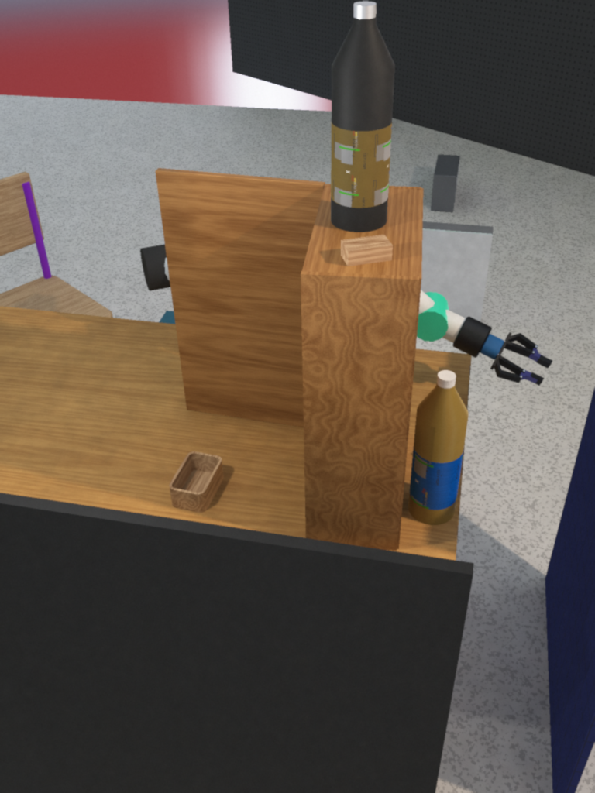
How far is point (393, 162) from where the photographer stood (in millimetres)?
4959

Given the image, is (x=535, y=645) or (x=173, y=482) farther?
(x=535, y=645)

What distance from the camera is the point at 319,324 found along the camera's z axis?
116.3 cm

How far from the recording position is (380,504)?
1.368 m

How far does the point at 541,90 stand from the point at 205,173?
3936 mm

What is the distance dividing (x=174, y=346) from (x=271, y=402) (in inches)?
15.76

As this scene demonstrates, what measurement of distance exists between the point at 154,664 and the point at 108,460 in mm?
471

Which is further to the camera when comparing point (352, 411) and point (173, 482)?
point (173, 482)

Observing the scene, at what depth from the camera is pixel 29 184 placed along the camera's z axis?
270.0 cm

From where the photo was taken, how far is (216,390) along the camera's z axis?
171.0 cm

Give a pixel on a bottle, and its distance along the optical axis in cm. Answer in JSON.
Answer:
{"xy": [438, 452], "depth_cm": 137.3}

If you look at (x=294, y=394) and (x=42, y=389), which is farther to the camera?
(x=42, y=389)

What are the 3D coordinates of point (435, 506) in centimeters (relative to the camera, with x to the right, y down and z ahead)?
(25.2, 20.1, 145.1)

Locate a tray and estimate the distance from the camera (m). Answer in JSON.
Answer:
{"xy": [196, 482], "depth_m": 1.581}

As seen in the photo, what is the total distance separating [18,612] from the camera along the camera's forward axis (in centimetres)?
131.6

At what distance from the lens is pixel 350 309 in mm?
1141

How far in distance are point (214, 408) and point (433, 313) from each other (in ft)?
1.683

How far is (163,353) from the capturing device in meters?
1.949

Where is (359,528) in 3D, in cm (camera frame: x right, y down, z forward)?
(10.9, 23.4, 141.1)
